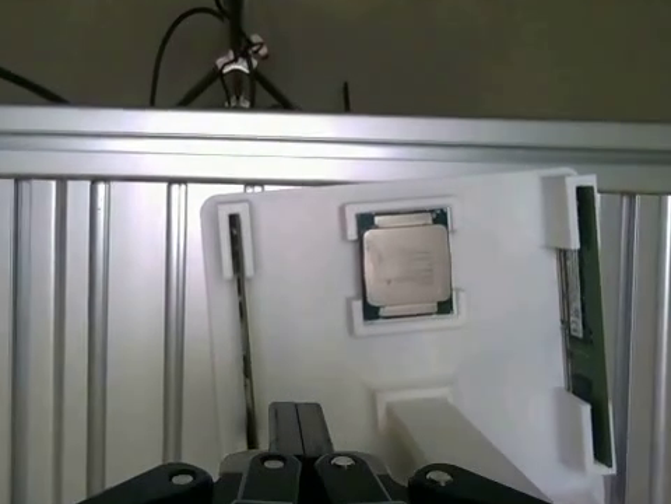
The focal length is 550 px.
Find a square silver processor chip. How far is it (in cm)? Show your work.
Pixel: (407, 270)
Edges: (364, 270), (451, 263)
Size in pixels = sqrt((451 - 364)^2 + (270 - 263)^2) = 87 px
Real size ≈ 4.2 cm
Distance = focal length * real size / size in pixels = 550 * 4.2 / 87 = 26.6 cm
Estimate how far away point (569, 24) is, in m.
1.18
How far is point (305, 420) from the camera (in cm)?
13.7
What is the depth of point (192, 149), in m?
0.29
